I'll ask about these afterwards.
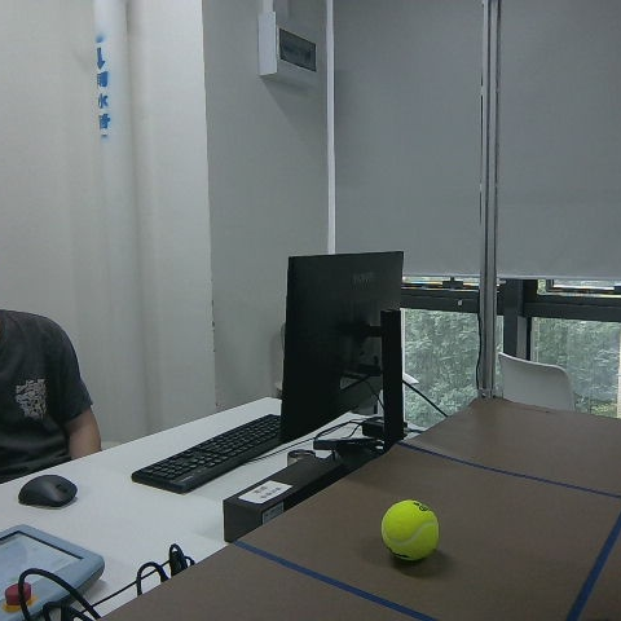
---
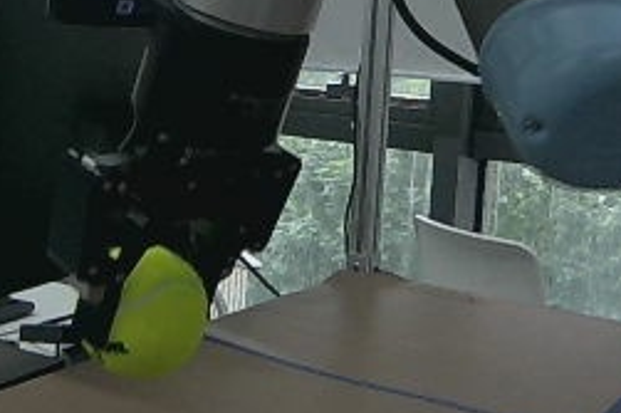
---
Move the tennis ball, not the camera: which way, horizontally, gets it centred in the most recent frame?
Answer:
right
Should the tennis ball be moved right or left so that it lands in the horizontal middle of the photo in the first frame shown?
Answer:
left
